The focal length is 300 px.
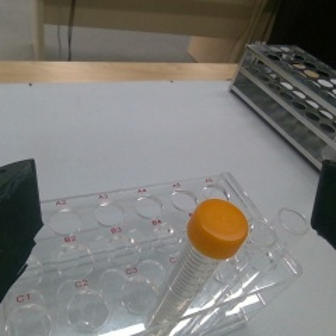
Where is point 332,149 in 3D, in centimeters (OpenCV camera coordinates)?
(18.1, -2.1, 35.0)

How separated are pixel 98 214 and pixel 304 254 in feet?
0.65

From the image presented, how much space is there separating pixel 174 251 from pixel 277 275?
0.06 m

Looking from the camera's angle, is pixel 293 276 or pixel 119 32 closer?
pixel 293 276

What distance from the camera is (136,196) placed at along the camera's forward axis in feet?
0.60

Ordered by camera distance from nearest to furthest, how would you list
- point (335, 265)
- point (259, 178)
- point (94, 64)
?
point (335, 265)
point (259, 178)
point (94, 64)

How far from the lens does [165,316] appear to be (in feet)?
0.46

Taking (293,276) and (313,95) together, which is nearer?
(293,276)

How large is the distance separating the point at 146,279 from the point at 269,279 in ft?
0.22

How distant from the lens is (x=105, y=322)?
126 millimetres

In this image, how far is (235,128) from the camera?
40.3cm

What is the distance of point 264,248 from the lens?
6.89 inches

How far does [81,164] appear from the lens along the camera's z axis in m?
0.29

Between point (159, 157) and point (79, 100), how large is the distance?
0.422 ft

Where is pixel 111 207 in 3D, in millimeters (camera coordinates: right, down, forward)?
(-33, 23, 171)

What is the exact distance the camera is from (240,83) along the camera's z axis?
45.6cm

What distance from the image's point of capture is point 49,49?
5.167 feet
